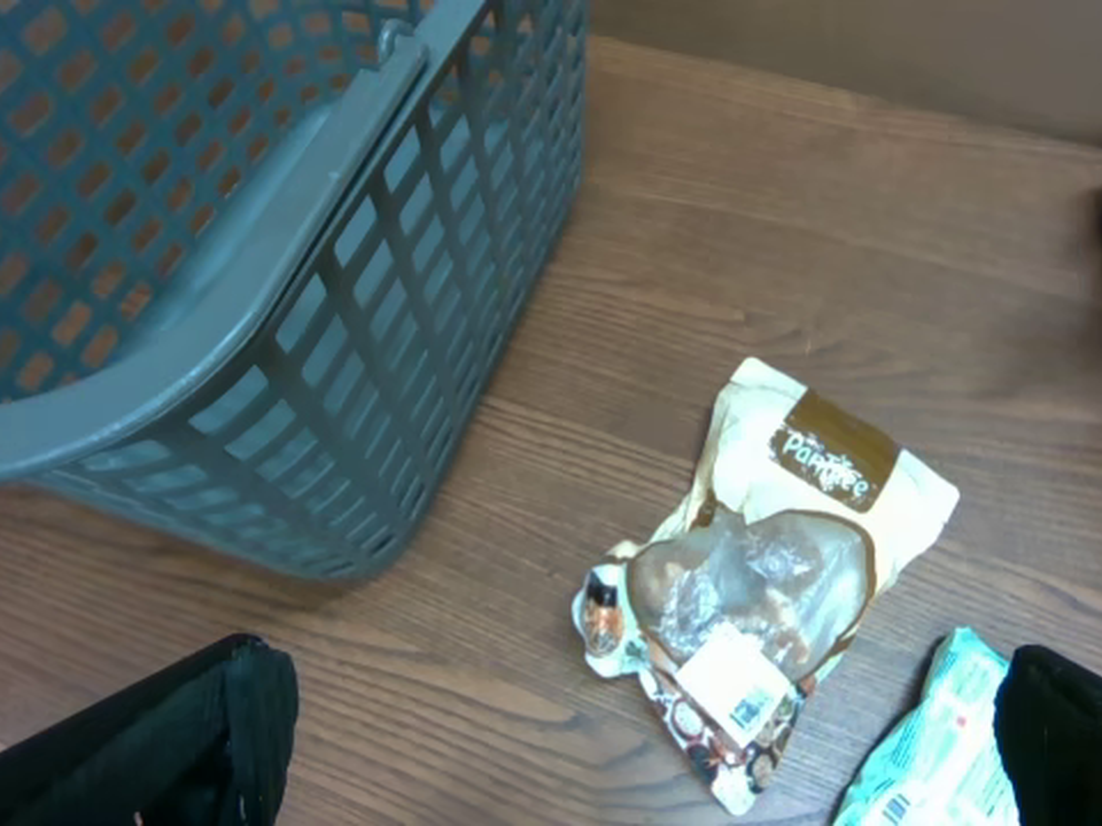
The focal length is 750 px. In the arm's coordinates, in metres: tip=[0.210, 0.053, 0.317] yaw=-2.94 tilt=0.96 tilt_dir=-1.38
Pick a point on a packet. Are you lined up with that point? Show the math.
Packet: pixel (719, 609)
Where the gripper would land if lowered vertically: (629, 789)
Gap right in the image ≈ 0.045 m
Gap up in the image ≈ 0.083 m
Image right, in the arm's axes = (cos(yaw), sin(yaw)) = (cos(-2.94), sin(-2.94)) = (-0.980, -0.200)
Image up, in the arm's axes = (-sin(yaw), cos(yaw)) = (0.200, -0.980)
Move = gap right * image right + gap up * image up = 0.045 * (-0.980, -0.200) + 0.083 * (0.200, -0.980) = (-0.028, -0.090) m
New position = tip + move = (0.210, 0.053) + (-0.028, -0.090) = (0.182, -0.037) m
Length of the move = sqrt((-0.028)^2 + (-0.090)^2) = 0.094 m
Lined up (within 0.02 m)? 0.094 >= 0.02, so no
